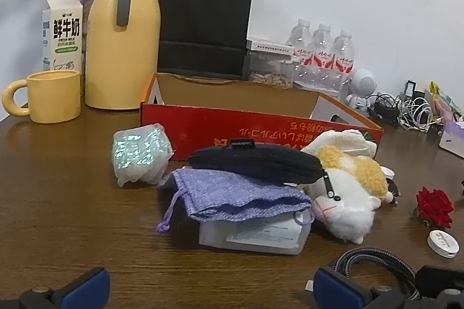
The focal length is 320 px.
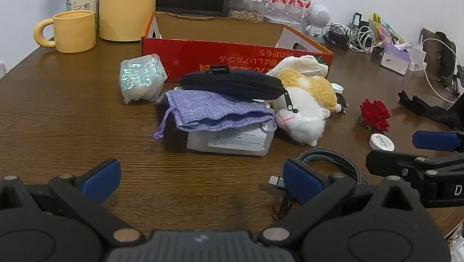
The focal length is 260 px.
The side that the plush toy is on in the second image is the right.
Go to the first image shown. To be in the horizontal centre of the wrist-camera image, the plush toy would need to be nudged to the left.
